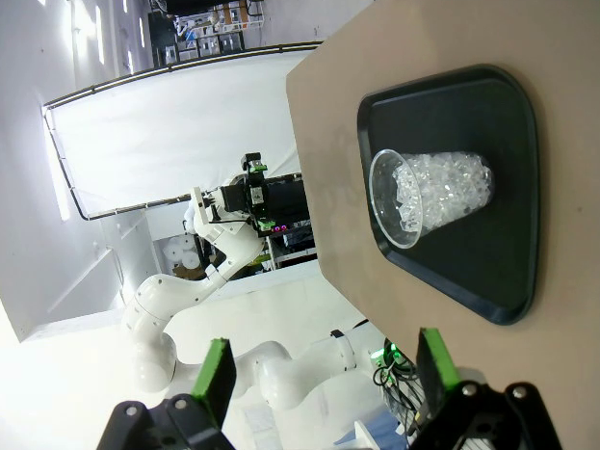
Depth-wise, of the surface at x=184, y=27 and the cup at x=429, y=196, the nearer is the cup at x=429, y=196.
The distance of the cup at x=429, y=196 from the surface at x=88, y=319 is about 223 cm.
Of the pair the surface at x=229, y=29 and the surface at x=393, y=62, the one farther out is the surface at x=229, y=29.
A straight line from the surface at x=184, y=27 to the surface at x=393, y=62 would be 643 cm long.
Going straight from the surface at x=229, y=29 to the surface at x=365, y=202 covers 488 cm.
